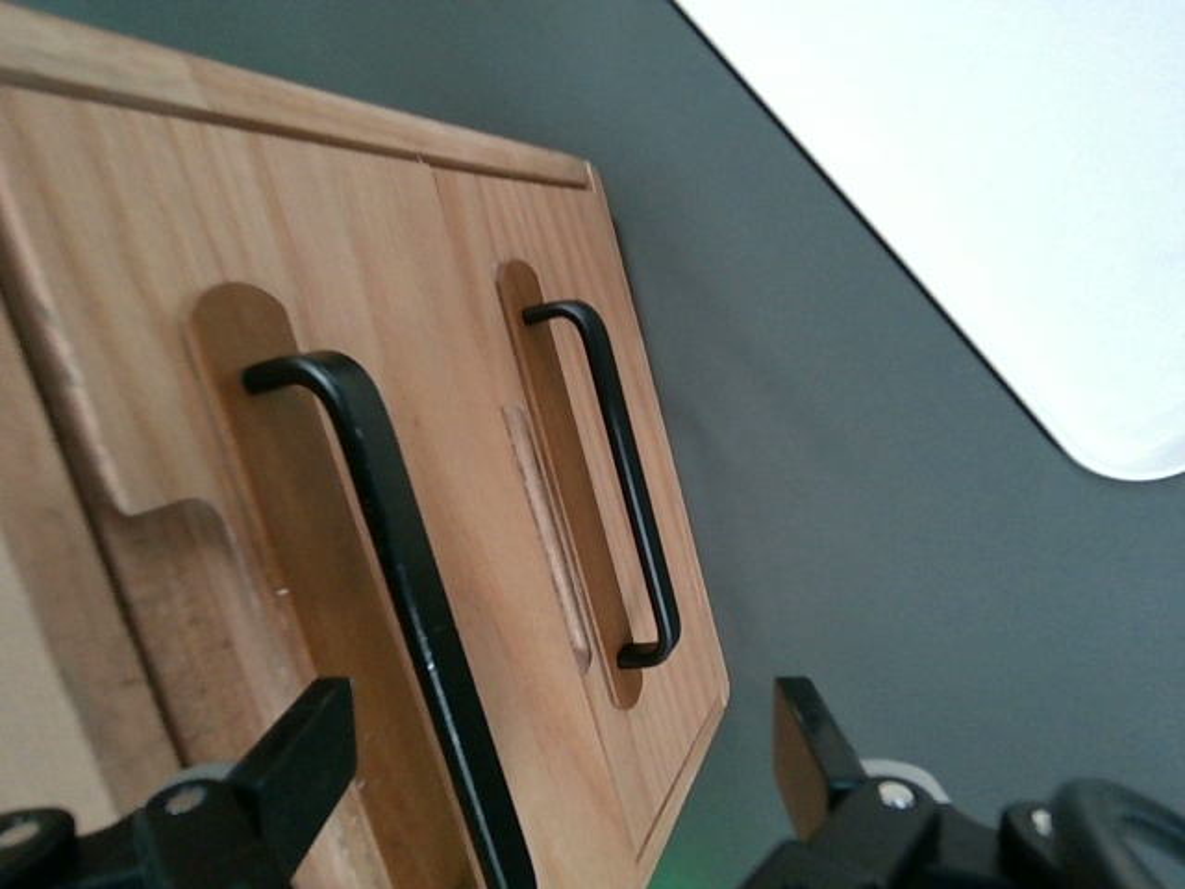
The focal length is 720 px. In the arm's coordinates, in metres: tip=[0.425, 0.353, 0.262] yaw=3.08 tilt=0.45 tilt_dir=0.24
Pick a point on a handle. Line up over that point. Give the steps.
Handle: at (636, 656)
Going straight down, the gripper lands at: (795, 419)
Offset right in the image ≈ -0.044 m
Offset up in the image ≈ -0.087 m
Image right, in the arm's axes = (cos(yaw), sin(yaw)) = (cos(3.08), sin(3.08)) = (-0.998, 0.062)
Image up, in the arm's axes = (-sin(yaw), cos(yaw)) = (-0.062, -0.998)
Move = offset right × image right + offset up × image up = -0.044 × (-0.998, 0.062) + (-0.087) × (-0.062, -0.998) = (0.049, 0.084) m
Goal = tip + move = (0.425, 0.353) + (0.049, 0.084) = (0.474, 0.437) m
Length of the move = √(0.049² + 0.084²) = 0.097 m
Lined up already (within 0.02 m)? 0.097 ≥ 0.02, so no
